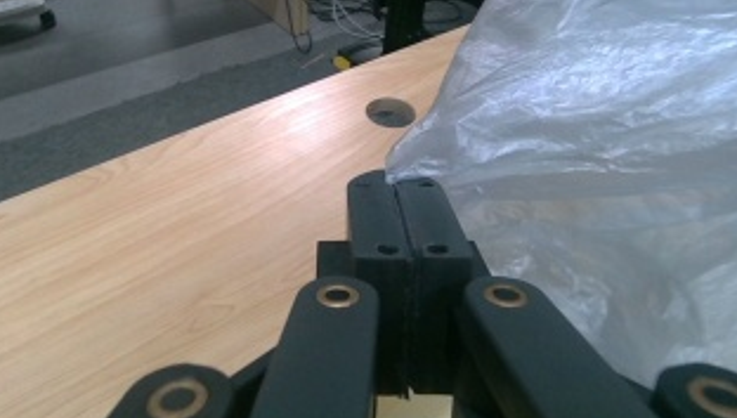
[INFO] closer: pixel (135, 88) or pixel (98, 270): Pixel (98, 270)
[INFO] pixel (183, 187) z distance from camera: 40.9 centimetres
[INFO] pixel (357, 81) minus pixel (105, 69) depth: -97.0 centimetres
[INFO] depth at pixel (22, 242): 35.6 centimetres
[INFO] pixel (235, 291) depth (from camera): 34.7 centimetres
